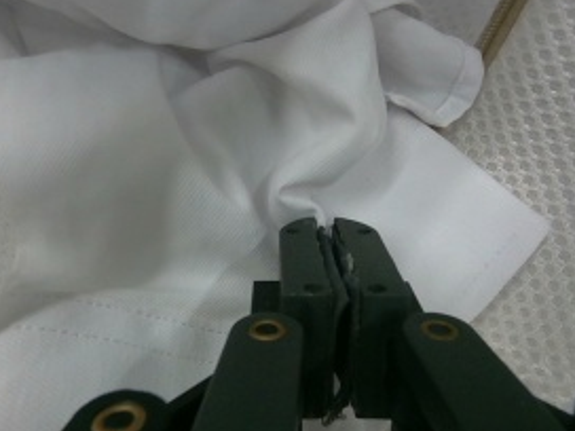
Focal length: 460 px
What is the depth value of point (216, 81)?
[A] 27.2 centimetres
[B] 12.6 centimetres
B

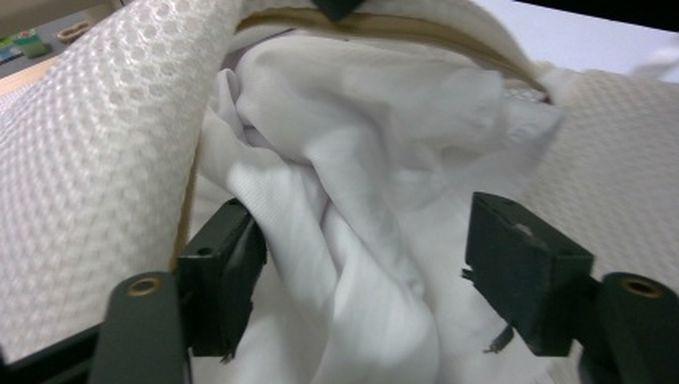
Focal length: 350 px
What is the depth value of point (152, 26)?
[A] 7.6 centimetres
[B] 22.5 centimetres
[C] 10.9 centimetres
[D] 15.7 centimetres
A

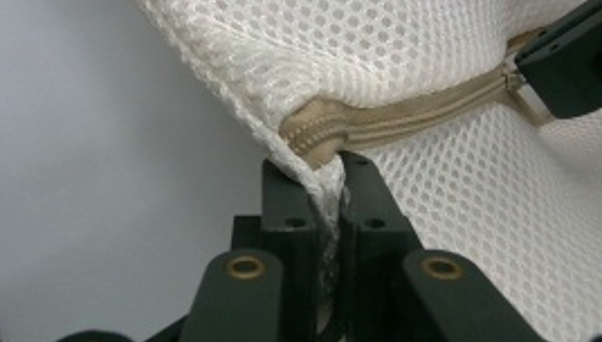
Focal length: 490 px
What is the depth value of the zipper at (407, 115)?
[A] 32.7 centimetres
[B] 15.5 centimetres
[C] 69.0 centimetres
B

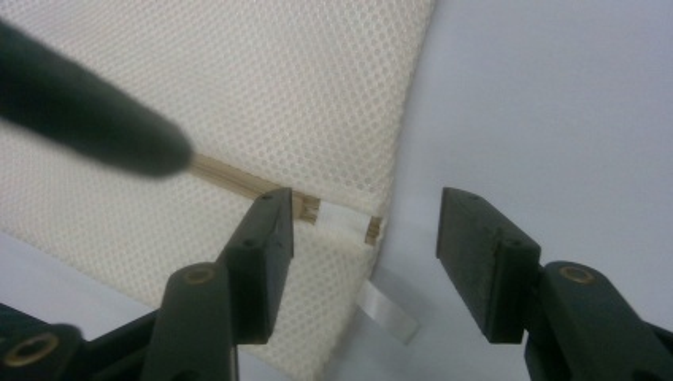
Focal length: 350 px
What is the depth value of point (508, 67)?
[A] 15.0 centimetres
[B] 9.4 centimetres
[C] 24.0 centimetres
A

